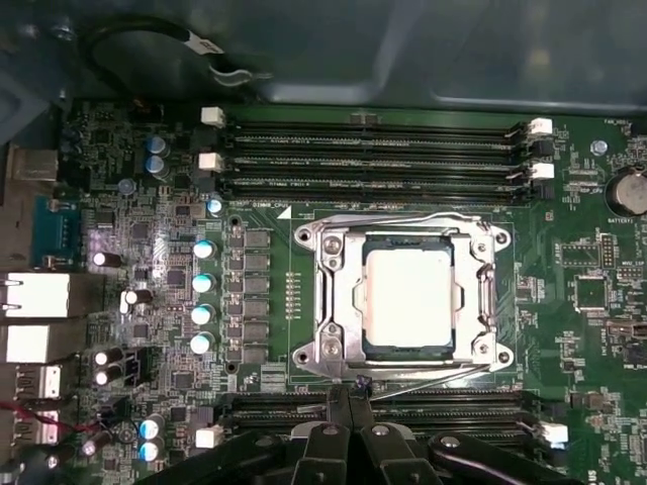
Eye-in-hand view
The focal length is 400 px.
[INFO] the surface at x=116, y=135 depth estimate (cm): 18.7
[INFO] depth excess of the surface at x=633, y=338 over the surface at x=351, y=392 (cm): 4.6
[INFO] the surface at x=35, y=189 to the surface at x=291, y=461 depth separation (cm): 6.7
